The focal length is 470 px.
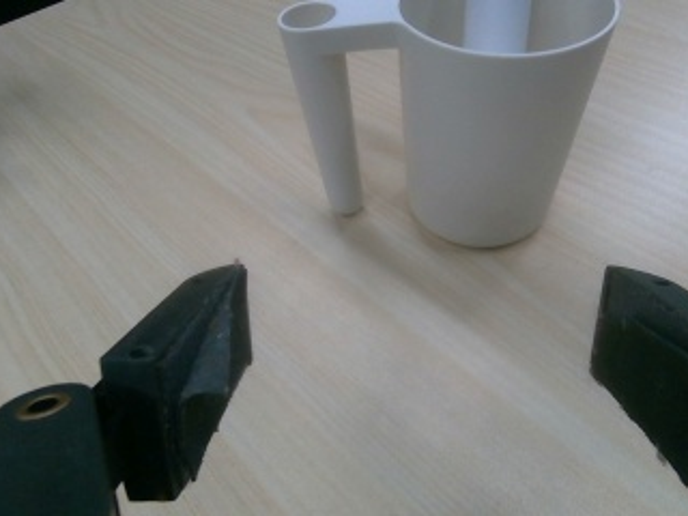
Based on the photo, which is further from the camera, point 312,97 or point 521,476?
point 312,97

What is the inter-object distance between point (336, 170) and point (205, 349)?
0.147 m

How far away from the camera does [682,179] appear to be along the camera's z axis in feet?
0.743

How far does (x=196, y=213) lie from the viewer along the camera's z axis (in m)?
0.254

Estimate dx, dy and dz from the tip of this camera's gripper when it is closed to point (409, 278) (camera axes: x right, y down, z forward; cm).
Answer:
(1.3, 0.3, 10.0)

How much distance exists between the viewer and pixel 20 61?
386 millimetres

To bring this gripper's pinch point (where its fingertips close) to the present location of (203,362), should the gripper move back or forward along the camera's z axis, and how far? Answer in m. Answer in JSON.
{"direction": "back", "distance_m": 0.033}

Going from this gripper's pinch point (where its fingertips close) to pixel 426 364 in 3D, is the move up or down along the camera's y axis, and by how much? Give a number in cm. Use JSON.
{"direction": "down", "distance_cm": 3.6}

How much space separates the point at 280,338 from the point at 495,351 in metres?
0.089

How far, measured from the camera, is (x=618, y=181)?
231mm

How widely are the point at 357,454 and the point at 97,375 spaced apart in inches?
4.52

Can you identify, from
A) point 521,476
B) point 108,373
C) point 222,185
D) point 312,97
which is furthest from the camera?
point 222,185

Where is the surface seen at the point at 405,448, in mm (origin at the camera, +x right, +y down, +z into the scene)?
(22, 69, 167)

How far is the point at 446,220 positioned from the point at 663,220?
0.107 meters

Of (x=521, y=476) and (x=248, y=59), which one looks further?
(x=248, y=59)

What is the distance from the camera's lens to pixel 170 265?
0.769ft

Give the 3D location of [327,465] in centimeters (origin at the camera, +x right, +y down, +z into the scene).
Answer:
(-0.5, 7.4, 16.7)

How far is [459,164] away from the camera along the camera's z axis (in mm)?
177

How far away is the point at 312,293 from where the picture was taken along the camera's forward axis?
0.213 metres

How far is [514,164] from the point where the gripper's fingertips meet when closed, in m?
0.087

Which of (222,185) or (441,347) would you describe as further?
(222,185)

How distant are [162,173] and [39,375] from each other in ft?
0.409

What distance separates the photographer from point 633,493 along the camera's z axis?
14.8 centimetres

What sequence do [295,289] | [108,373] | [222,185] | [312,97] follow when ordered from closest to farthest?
[108,373]
[312,97]
[295,289]
[222,185]

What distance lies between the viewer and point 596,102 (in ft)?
0.891

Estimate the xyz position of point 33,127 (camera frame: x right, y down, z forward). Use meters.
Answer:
(-0.205, -0.087, 0.324)

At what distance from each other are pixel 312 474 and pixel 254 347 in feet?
0.191
